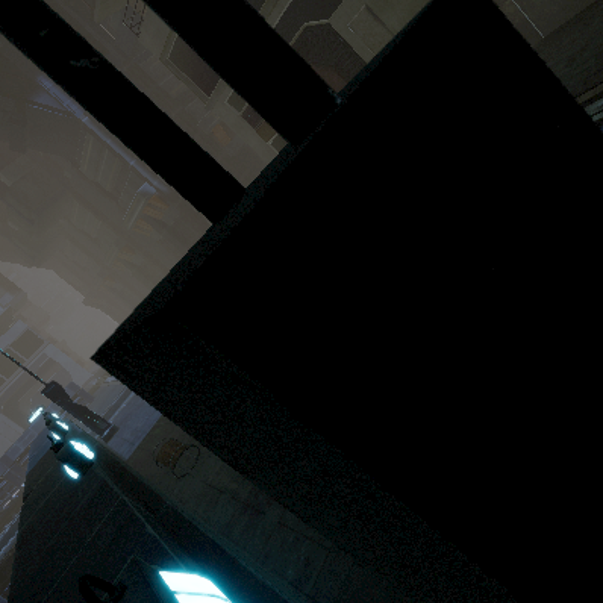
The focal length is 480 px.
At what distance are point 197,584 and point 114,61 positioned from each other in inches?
1182

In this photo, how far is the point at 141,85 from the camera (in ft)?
86.0

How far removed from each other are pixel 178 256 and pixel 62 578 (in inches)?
1297

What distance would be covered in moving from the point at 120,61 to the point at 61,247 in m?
33.1

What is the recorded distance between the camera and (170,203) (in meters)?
29.3

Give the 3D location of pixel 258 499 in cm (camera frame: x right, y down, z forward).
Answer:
(-56, 258, 701)

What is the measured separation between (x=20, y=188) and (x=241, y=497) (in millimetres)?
36660

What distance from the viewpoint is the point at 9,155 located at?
36679 millimetres

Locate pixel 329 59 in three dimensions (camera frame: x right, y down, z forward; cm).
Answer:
(93, -813, 1518)

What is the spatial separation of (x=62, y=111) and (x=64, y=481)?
26433 millimetres

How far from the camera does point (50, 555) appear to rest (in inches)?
191

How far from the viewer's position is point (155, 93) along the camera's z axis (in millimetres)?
26249

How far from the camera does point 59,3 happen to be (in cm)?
2510

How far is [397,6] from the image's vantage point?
1242cm

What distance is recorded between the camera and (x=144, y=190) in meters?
28.7

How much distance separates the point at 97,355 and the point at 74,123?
32341mm

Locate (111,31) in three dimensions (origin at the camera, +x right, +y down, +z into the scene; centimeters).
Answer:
(-1045, -1493, 2525)

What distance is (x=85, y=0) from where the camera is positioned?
2406cm
